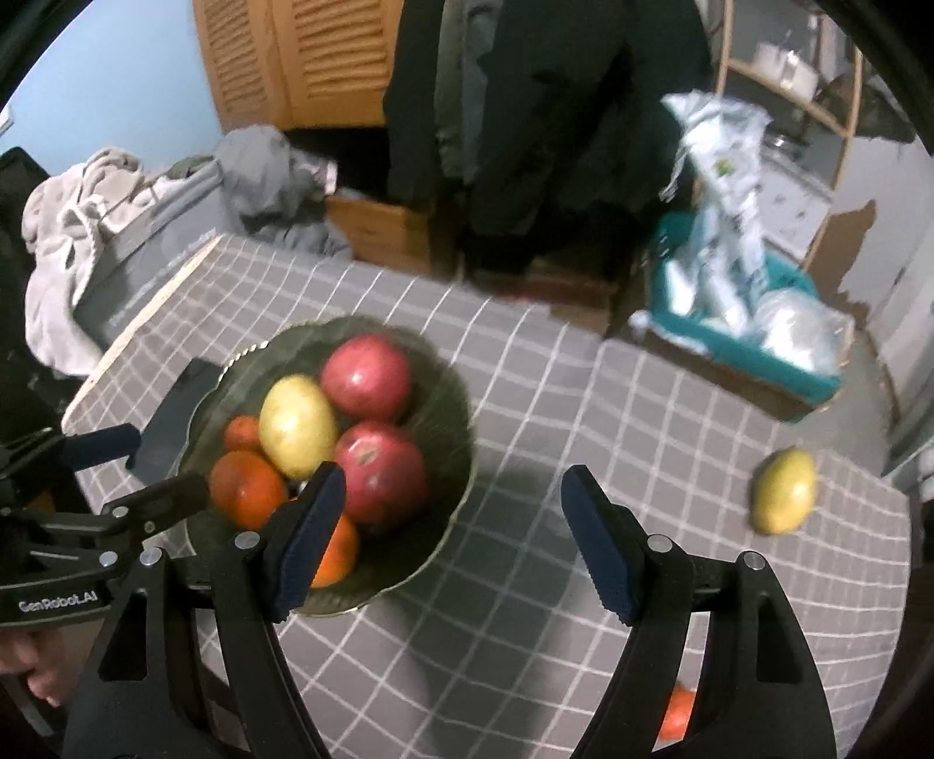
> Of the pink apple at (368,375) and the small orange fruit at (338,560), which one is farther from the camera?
The pink apple lies farther out.
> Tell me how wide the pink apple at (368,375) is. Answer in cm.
That'd be about 6 centimeters.
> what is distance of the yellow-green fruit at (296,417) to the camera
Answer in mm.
231 millimeters or so.
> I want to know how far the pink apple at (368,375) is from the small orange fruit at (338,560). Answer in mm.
Estimated: 124 millimeters.
